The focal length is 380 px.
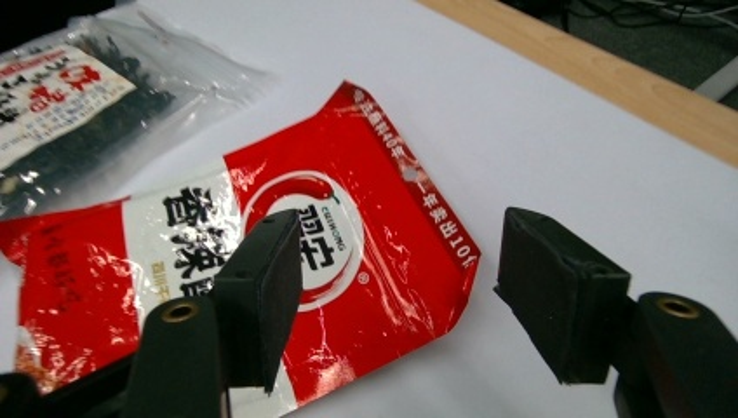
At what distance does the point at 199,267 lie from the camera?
193 millimetres

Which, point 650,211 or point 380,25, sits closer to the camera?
point 650,211

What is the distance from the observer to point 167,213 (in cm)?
20.7

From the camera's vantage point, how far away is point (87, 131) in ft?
0.790

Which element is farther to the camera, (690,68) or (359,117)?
(690,68)

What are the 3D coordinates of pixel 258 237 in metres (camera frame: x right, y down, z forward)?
(-0.025, 0.007, 0.087)

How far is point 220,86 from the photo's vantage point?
270 mm

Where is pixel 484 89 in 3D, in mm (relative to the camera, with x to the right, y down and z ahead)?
(81, -83, 262)

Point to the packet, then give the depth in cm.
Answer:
(366, 227), 19.3 cm

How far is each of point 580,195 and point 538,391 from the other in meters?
0.109

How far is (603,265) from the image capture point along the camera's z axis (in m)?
0.071

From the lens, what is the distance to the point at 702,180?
211 millimetres

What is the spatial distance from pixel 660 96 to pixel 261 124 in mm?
286

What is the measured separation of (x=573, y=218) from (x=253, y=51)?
0.262m

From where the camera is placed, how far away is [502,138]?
0.777ft

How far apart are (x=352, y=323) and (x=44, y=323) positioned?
13.9cm

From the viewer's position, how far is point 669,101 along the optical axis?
26.9 centimetres

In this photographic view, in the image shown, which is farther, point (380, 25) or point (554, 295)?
point (380, 25)
